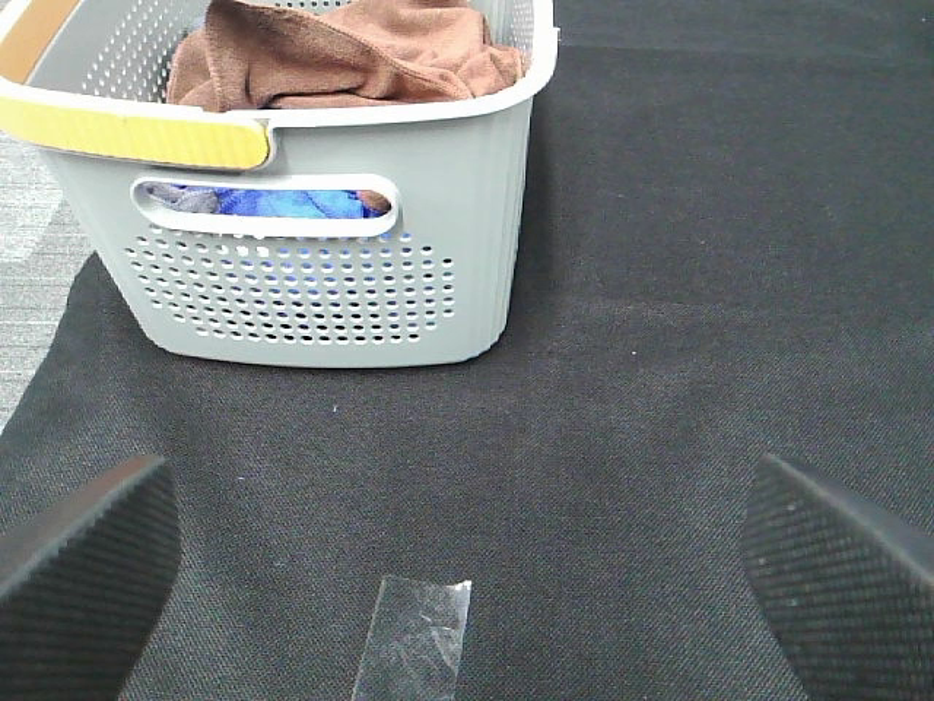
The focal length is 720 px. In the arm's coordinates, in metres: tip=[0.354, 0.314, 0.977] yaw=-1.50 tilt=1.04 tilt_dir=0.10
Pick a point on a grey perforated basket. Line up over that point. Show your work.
Grey perforated basket: pixel (321, 278)
Spot straight below the gripper: below the picture
Error right in the picture ≈ -0.075 m
Error up in the picture ≈ 0.196 m
Picture right, in the arm's axes = (cos(yaw), sin(yaw)) = (cos(-1.50), sin(-1.50)) = (0.071, -0.997)
Picture up, in the arm's axes = (-sin(yaw), cos(yaw)) = (0.997, 0.071)
Move = error right × picture right + error up × picture up = -0.075 × (0.071, -0.997) + 0.196 × (0.997, 0.071) = (0.190, 0.089) m
Target = tip + move = (0.354, 0.314) + (0.190, 0.089) = (0.544, 0.403) m
Length of the move = √(0.190² + 0.089²) = 0.210 m
Lined up to begin with (within 0.02 m)? 0.210 ≥ 0.02, so no
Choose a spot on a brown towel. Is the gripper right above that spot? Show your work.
Brown towel: pixel (343, 56)
Spot straight below the gripper: below the picture
Error right in the picture ≈ -0.081 m
Error up in the picture ≈ 0.382 m
Picture right, in the arm's axes = (cos(yaw), sin(yaw)) = (cos(-1.50), sin(-1.50)) = (0.071, -0.997)
Picture up, in the arm's axes = (-sin(yaw), cos(yaw)) = (0.997, 0.071)
Move = error right × picture right + error up × picture up = -0.081 × (0.071, -0.997) + 0.382 × (0.997, 0.071) = (0.375, 0.108) m
Target = tip + move = (0.354, 0.314) + (0.375, 0.108) = (0.729, 0.422) m
Length of the move = √(0.375² + 0.108²) = 0.390 m
Lined up (within 0.02 m)? 0.390 ≥ 0.02, so no
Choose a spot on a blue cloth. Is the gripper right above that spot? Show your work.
Blue cloth: pixel (299, 205)
Spot straight below the gripper: below the picture
Error right in the picture ≈ -0.088 m
Error up in the picture ≈ 0.232 m
Picture right, in the arm's axes = (cos(yaw), sin(yaw)) = (cos(-1.50), sin(-1.50)) = (0.071, -0.997)
Picture up, in the arm's axes = (-sin(yaw), cos(yaw)) = (0.997, 0.071)
Move = error right × picture right + error up × picture up = -0.088 × (0.071, -0.997) + 0.232 × (0.997, 0.071) = (0.225, 0.104) m
Target = tip + move = (0.354, 0.314) + (0.225, 0.104) = (0.579, 0.418) m
Length of the move = √(0.225² + 0.104²) = 0.248 m
Lined up (within 0.02 m)? 0.248 ≥ 0.02, so no
